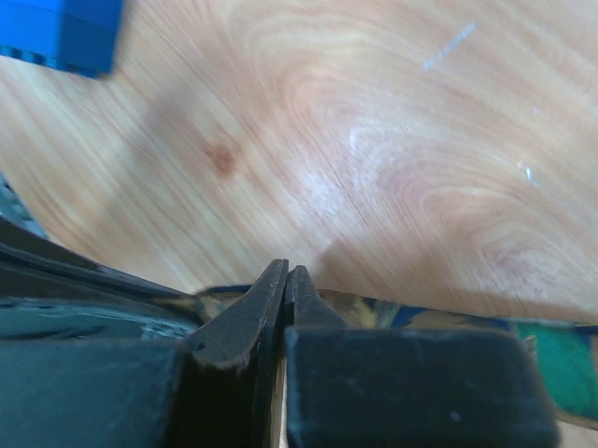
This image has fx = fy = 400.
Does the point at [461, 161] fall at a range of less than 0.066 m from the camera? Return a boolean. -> false
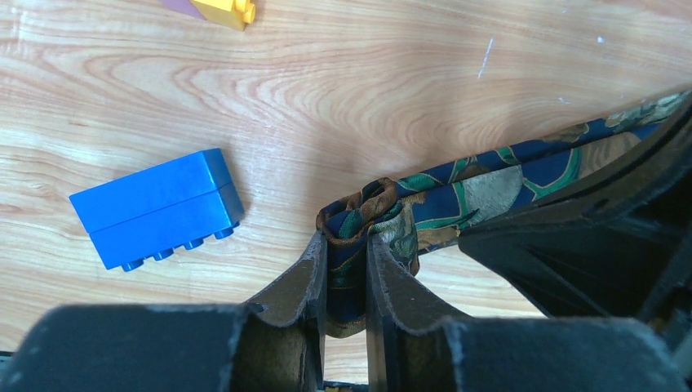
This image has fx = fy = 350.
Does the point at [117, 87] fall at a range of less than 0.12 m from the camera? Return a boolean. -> false
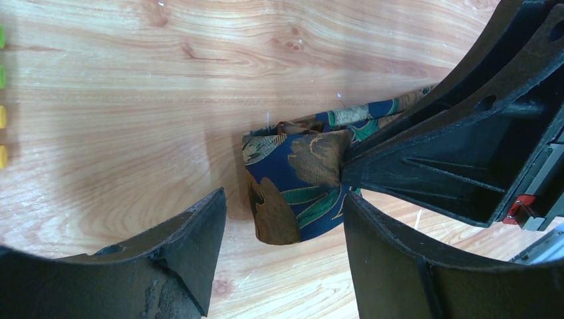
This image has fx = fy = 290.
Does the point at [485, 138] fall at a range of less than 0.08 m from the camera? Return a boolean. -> false
